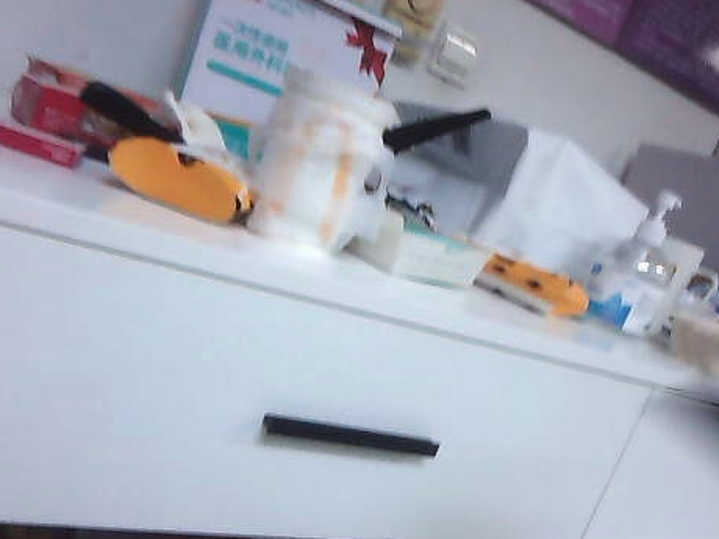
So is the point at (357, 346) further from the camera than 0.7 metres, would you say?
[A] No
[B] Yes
A
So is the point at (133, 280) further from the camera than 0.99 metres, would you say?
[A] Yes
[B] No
B
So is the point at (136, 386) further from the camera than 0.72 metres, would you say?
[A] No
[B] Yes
A
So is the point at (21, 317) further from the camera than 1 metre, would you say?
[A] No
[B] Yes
A
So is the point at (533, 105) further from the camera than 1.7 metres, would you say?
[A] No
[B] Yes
A
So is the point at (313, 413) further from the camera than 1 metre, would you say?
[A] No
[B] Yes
A
